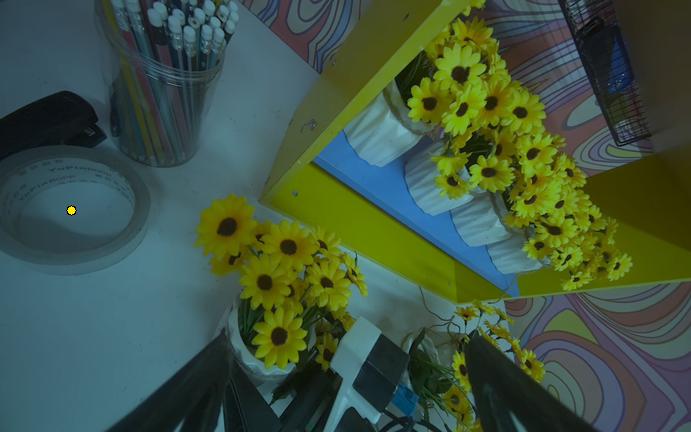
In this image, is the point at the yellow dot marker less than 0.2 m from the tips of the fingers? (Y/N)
N
